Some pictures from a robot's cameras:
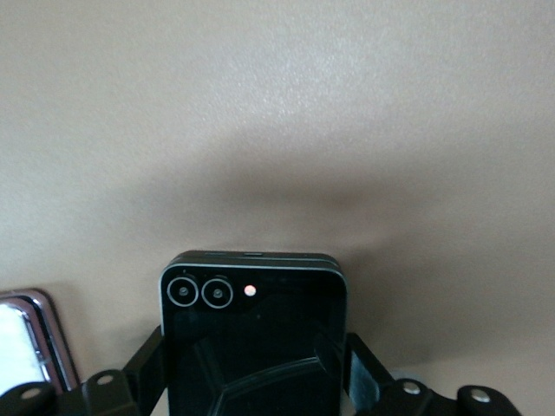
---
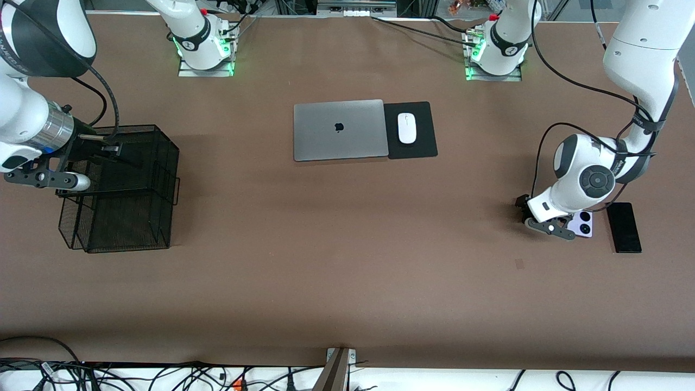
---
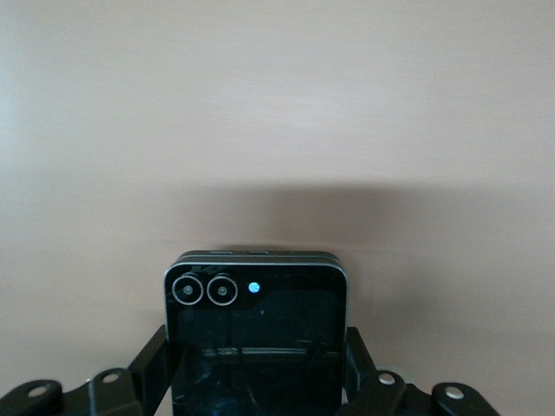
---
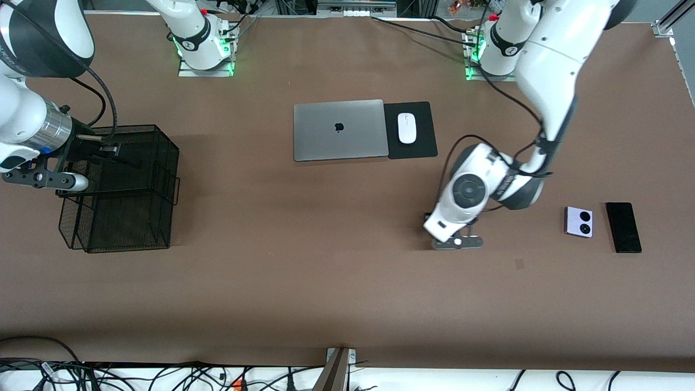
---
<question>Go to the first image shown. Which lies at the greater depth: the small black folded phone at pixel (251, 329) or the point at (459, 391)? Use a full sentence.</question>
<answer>Between the point at (459, 391) and the small black folded phone at pixel (251, 329), the one that lies farther from the camera is the small black folded phone at pixel (251, 329).</answer>
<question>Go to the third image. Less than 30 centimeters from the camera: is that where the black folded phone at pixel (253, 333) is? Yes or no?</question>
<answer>yes</answer>
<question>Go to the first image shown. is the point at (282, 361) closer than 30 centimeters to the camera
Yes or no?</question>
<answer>yes</answer>
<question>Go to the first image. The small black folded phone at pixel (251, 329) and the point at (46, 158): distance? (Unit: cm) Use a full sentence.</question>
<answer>Going straight from the small black folded phone at pixel (251, 329) to the point at (46, 158) covers 10.8 centimeters.</answer>
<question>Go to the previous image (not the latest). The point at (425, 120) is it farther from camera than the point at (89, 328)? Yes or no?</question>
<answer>no</answer>
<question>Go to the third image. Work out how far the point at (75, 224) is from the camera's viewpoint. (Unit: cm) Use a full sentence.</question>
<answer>Measured from the camera, the point at (75, 224) is 18.2 centimeters away.</answer>
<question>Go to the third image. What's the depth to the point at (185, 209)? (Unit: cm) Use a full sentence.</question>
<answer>From where the picture was taken, the point at (185, 209) is about 17.3 centimeters away.</answer>
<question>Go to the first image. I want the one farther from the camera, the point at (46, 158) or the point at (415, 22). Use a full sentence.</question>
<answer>From the camera's viewpoint, the farther of the point at (46, 158) and the point at (415, 22) is the point at (46, 158).</answer>
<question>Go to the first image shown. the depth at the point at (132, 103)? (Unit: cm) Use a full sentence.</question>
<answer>The photo places the point at (132, 103) at a depth of 12.8 centimeters.</answer>
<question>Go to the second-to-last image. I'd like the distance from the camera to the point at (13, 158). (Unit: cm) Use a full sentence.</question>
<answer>The estimated depth of the point at (13, 158) from the camera is 18.0 centimeters.</answer>
